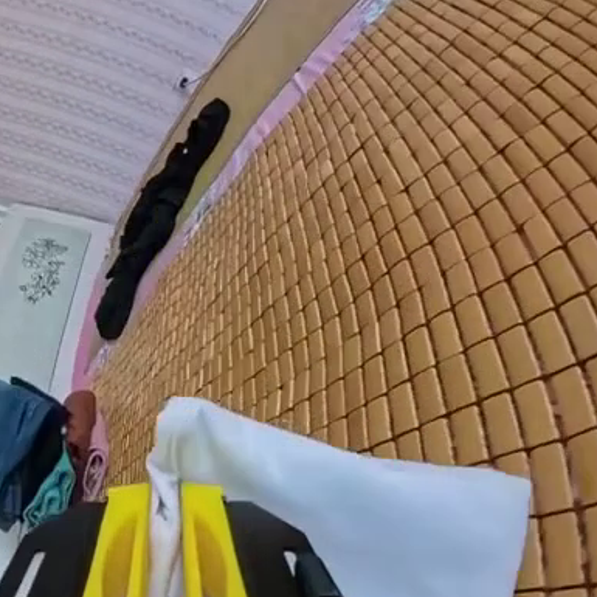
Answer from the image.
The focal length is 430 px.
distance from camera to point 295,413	17.0 in.
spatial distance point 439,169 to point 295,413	10.7 in.
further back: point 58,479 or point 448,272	Point 58,479.
